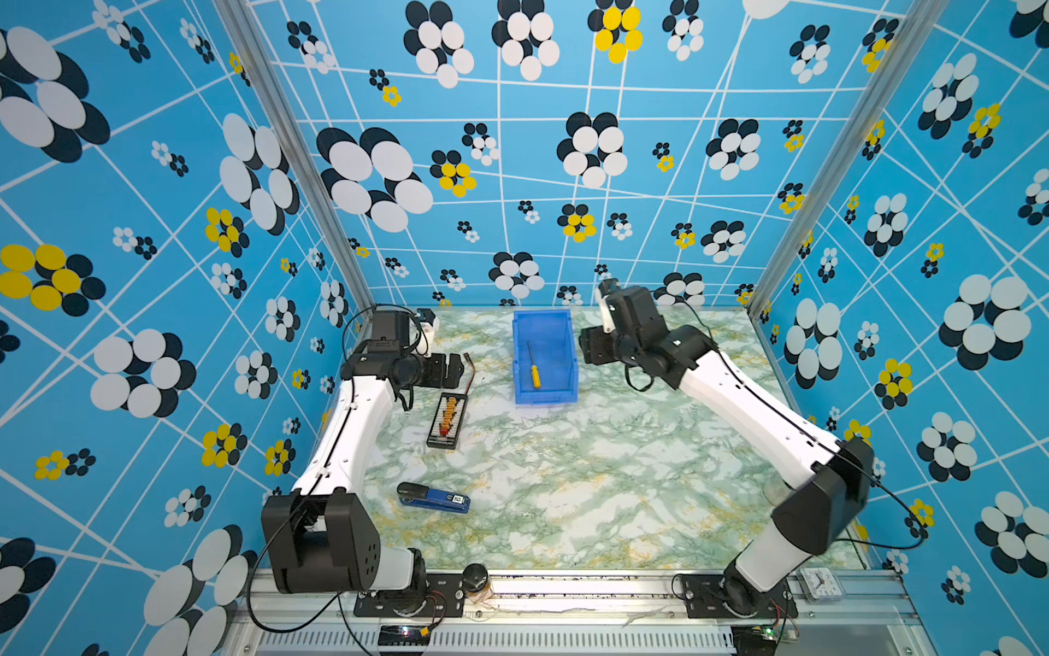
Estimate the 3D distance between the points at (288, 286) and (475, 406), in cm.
50.2
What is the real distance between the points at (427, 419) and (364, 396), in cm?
47.9
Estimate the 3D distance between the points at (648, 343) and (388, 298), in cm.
91.0
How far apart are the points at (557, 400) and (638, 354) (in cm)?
41.8
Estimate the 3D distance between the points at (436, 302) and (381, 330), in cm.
63.2
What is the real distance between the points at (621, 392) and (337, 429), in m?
0.72
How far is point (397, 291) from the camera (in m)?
1.22
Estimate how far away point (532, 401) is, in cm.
97.9
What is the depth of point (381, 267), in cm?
115.9
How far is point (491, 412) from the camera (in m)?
1.01
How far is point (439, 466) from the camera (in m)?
0.92
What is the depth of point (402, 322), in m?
0.67
